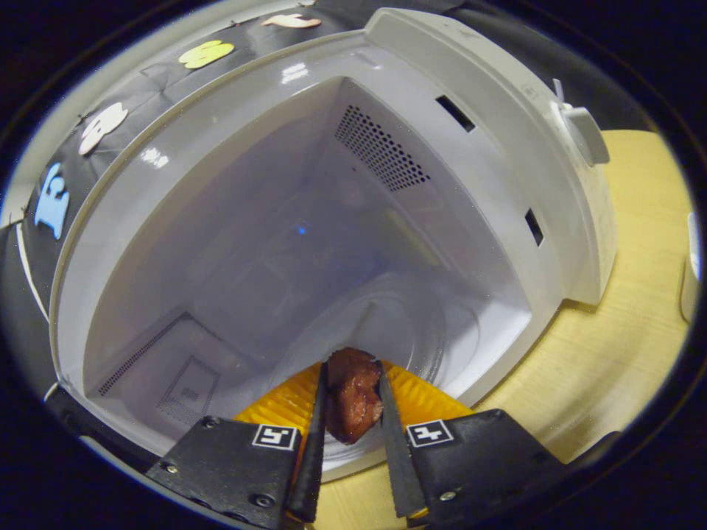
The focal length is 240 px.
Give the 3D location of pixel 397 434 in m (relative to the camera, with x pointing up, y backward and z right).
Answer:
(-0.067, -0.061, 0.016)

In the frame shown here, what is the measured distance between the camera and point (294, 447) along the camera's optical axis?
0.05 meters

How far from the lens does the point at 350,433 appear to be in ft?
0.28

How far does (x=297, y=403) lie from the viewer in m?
0.09

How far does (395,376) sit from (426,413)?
0.04 metres

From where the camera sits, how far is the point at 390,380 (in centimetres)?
10.6

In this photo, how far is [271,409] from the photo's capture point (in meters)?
0.08

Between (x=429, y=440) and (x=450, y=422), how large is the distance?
12 mm

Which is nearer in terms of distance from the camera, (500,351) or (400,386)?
(400,386)

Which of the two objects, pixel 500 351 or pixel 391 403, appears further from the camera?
pixel 500 351

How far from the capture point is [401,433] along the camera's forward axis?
0.199 feet

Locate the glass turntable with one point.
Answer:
(395, 324)

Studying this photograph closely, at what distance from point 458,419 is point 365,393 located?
0.05 metres

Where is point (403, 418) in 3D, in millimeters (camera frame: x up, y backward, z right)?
(-70, -75, 21)

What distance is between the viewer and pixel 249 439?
1.92 inches

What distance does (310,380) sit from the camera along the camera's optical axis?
0.11 m

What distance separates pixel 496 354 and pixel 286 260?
0.30m
